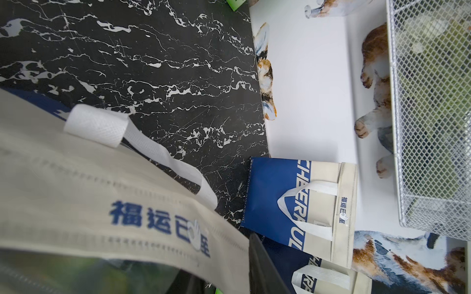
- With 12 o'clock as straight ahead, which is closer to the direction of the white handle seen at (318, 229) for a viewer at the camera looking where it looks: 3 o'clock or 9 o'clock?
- 3 o'clock
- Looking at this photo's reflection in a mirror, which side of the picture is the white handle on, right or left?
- left
